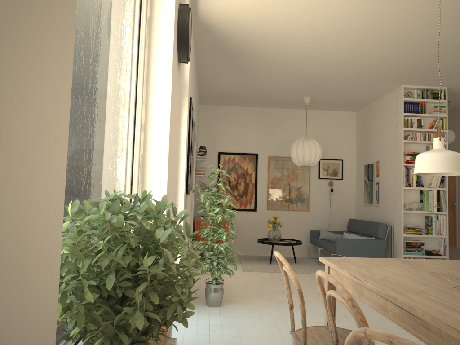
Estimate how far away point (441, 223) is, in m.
6.082
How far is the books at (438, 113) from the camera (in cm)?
624.6
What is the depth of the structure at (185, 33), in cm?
259.7
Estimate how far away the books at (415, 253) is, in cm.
607.3
